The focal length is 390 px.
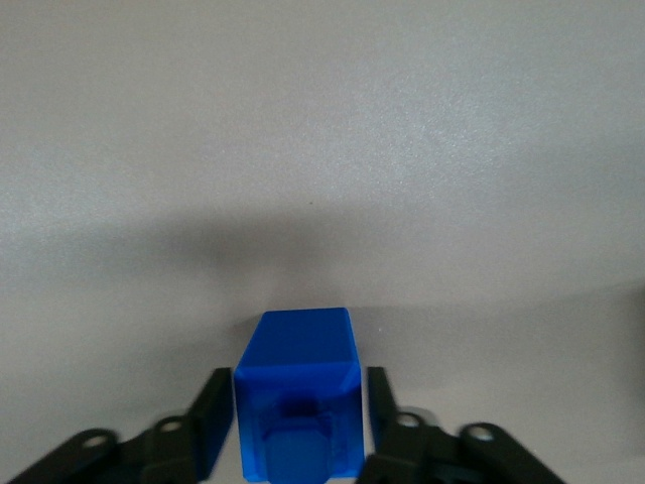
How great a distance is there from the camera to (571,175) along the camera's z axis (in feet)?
0.65

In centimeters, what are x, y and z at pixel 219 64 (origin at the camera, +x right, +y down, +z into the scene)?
(-5.2, -8.7, 18.8)

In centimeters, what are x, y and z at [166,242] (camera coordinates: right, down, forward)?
(-8.3, 0.0, 19.9)

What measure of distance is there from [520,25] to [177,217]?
194 millimetres

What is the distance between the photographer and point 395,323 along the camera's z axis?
20.7 centimetres

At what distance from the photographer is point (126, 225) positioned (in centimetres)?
19.8

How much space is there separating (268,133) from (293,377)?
0.386ft

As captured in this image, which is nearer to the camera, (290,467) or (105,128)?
(290,467)

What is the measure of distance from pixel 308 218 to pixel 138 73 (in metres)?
0.11

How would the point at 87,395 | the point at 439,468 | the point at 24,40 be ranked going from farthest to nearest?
the point at 87,395
the point at 24,40
the point at 439,468

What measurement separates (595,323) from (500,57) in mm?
149

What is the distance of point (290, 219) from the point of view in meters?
0.20

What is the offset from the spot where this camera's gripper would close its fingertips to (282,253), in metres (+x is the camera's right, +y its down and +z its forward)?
(-0.013, -0.048, 0.046)

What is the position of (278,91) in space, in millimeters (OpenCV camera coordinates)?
(-24, -74, 190)

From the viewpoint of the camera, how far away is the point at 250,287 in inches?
8.01

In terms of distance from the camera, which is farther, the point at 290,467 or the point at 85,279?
the point at 85,279

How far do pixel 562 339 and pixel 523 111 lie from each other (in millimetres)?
123

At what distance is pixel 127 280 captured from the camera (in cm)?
20.2

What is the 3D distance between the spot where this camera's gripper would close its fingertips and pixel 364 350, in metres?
0.06

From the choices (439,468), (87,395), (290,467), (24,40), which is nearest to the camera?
(439,468)

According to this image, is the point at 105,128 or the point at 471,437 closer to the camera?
the point at 471,437

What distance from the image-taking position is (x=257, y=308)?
205mm

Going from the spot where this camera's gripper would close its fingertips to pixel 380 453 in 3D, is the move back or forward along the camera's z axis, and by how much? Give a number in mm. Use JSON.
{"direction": "back", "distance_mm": 66}

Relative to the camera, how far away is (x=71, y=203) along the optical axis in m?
0.20

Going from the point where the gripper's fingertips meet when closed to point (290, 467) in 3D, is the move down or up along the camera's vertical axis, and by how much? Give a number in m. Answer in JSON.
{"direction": "down", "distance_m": 0.021}

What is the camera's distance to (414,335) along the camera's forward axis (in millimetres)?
208

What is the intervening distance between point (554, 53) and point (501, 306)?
130mm
